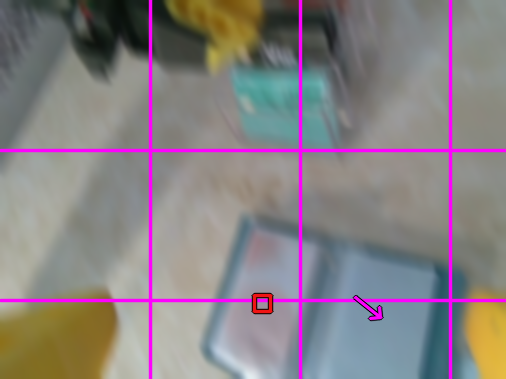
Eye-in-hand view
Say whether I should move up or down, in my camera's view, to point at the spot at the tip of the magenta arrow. Down
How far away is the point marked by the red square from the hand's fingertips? ~15.2cm
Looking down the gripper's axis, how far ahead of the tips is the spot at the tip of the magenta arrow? ~7.7cm
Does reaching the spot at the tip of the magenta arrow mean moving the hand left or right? Right
